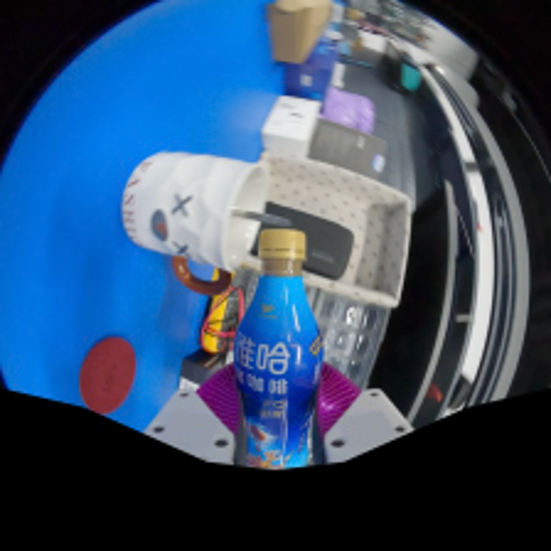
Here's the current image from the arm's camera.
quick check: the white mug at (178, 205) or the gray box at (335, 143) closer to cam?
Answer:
The white mug.
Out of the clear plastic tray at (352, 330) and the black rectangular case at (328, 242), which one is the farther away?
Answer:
The clear plastic tray.
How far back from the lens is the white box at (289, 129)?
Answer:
366 millimeters.
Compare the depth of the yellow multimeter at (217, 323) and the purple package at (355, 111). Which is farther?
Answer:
The purple package.
